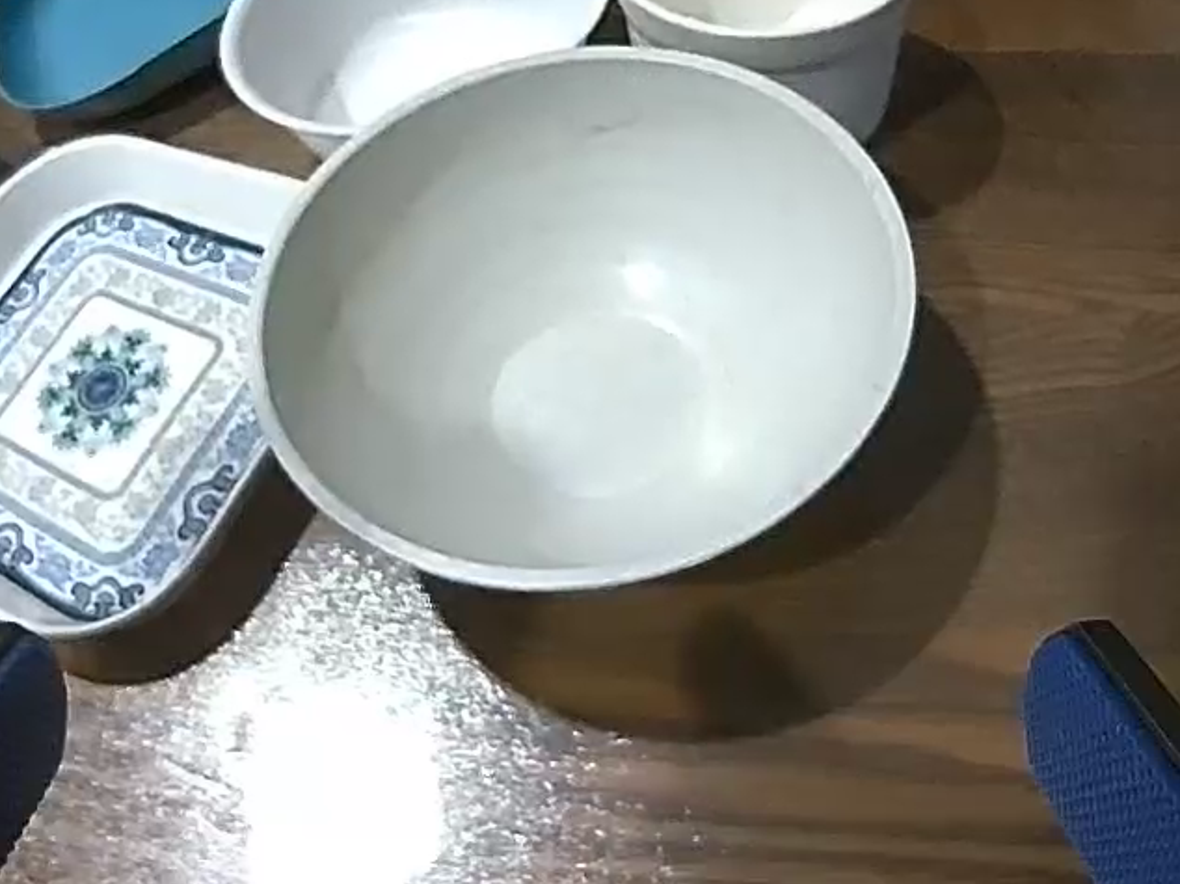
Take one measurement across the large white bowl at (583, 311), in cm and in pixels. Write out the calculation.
Actual size ≈ 14.1 cm
Edges: (252, 387), (910, 255)
Size in the image = √((910 - 252)² + (387 - 255)²) = 671 px
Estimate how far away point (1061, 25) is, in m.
0.350
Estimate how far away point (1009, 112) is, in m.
0.328
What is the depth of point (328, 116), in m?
0.358
